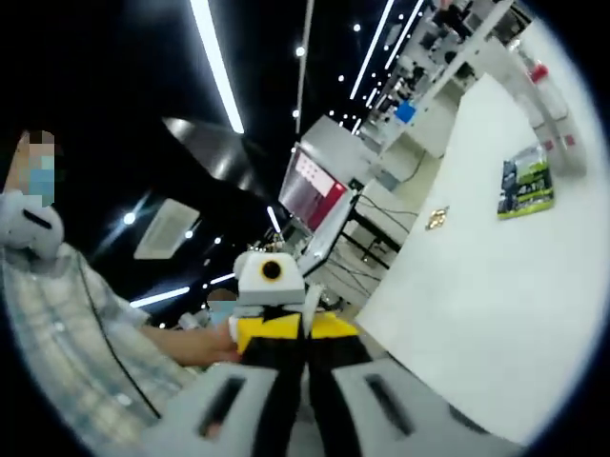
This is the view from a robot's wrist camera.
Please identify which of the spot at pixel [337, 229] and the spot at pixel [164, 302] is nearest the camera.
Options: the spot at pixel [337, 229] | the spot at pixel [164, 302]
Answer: the spot at pixel [337, 229]
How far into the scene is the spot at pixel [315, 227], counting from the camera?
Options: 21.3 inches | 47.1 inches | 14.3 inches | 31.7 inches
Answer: 31.7 inches
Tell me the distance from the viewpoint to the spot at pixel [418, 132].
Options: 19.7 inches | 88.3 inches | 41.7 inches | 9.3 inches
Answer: 88.3 inches
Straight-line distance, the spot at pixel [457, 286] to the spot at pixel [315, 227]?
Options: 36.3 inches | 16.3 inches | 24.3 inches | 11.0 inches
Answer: 24.3 inches
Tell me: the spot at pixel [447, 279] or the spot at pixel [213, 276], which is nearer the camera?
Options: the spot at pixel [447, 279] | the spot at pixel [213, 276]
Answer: the spot at pixel [447, 279]
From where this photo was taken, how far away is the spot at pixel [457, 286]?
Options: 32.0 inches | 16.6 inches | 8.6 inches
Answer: 8.6 inches
